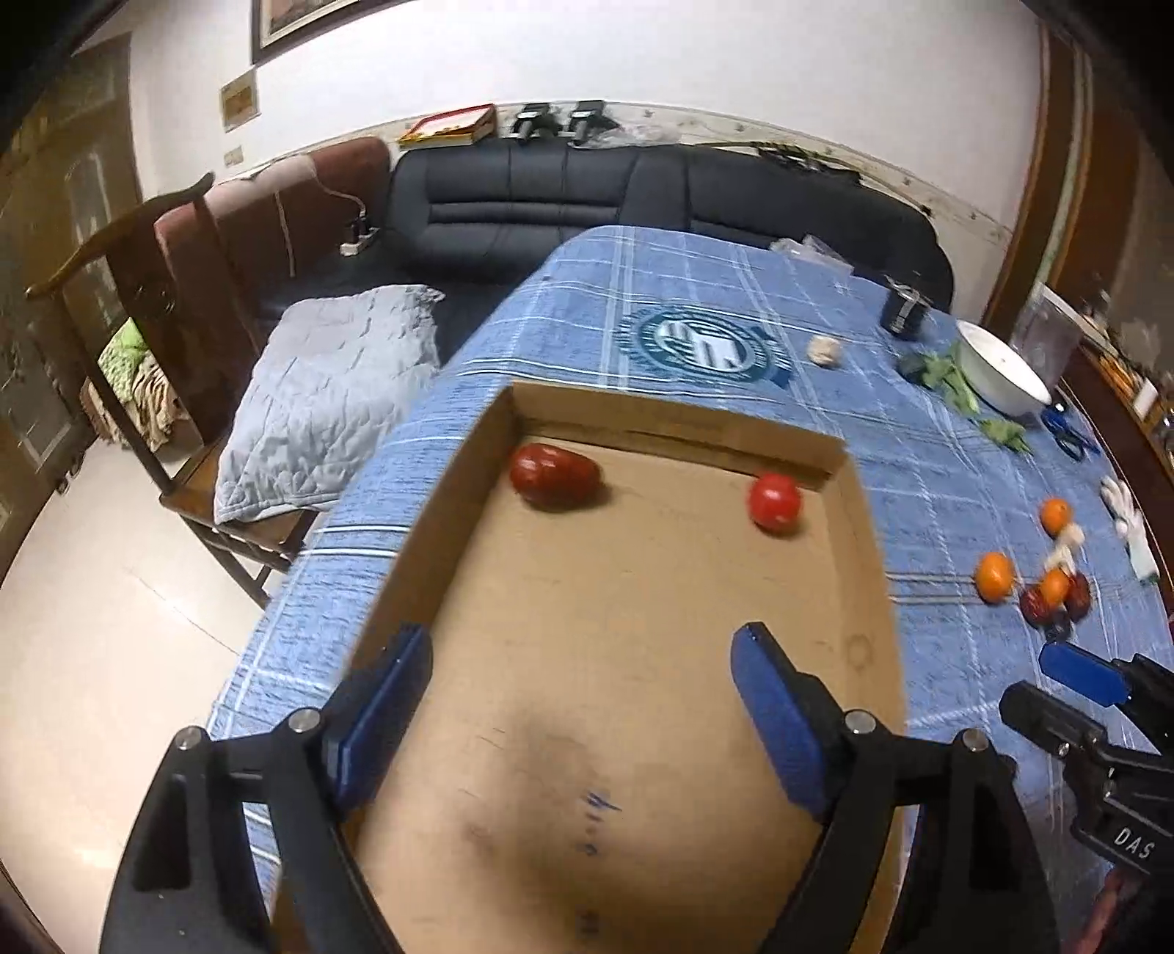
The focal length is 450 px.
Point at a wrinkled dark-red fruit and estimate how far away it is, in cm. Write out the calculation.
Pixel: (552, 478)
Edges: (509, 467), (598, 489)
Size in pixels = √((598 - 509)² + (489 - 467)²) = 92 px
True size ≈ 4.5 cm
Distance from the camera = focal length × true size / size in pixels = 450 × 4.5 / 92 = 22.0 cm
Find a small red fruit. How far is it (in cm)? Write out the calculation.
Pixel: (772, 501)
Edges: (774, 472), (774, 533)
Size in pixels = 533 - 472 = 61 px
True size ≈ 3.0 cm
Distance from the camera = focal length × true size / size in pixels = 450 × 3.0 / 61 = 22.1 cm
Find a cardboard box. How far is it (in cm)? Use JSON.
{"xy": [580, 789], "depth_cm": 14.1}
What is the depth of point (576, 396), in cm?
24.1
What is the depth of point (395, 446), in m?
0.252
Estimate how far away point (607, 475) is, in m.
0.243
